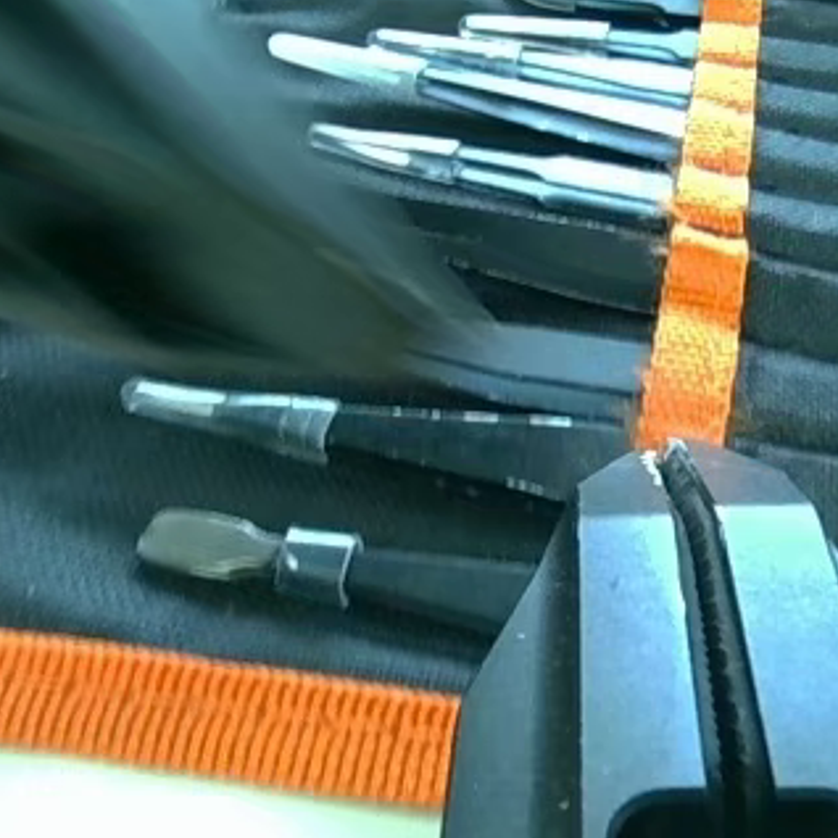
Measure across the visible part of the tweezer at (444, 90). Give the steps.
Physical span ~ 6.8 cm
Edges: (274, 56), (680, 138)
Span in pixels = sqrt((680 - 274)**2 + (138 - 56)**2) = 414 px
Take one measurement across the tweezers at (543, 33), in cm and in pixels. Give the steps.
Physical span ~ 4.0 cm
Edges: (459, 26), (695, 48)
Span in pixels = sqrt((695 - 459)**2 + (48 - 26)**2) = 237 px
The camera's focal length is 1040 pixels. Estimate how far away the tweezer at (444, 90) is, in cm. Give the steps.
Depth = focal length * physical span / span in pixels = 1040 * 6.8 / 414 = 17.1 cm
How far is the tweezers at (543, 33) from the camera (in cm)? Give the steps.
Depth = focal length * physical span / span in pixels = 1040 * 4.0 / 237 = 17.6 cm
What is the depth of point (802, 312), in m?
0.135
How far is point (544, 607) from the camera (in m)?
0.070
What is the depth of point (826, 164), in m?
0.157
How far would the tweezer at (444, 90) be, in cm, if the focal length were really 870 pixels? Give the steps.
Depth = focal length * physical span / span in pixels = 870 * 6.8 / 414 = 14.3 cm
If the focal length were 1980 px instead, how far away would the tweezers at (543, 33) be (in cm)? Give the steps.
Depth = focal length * physical span / span in pixels = 1980 * 4.0 / 237 = 33.4 cm
